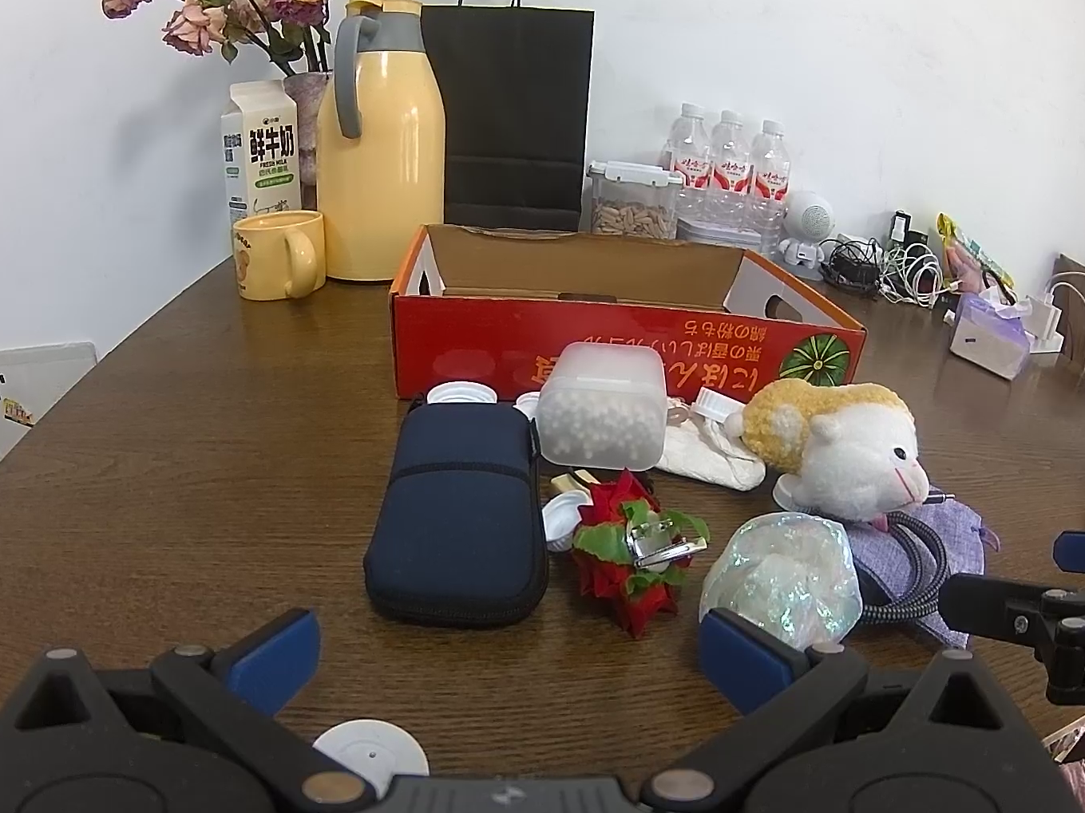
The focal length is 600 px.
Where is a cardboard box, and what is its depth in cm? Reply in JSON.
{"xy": [481, 306], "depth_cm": 33.9}
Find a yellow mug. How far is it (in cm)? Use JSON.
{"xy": [281, 259], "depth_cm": 51.8}
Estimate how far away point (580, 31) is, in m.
0.558
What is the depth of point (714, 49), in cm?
65.7
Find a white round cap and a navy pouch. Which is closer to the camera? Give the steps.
White round cap: pixel (374, 749), depth ≈ 15.8 cm
Navy pouch: pixel (458, 540), depth ≈ 23.3 cm
Comparison: 15.8 < 23.3
Answer: white round cap
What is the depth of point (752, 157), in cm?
72.5
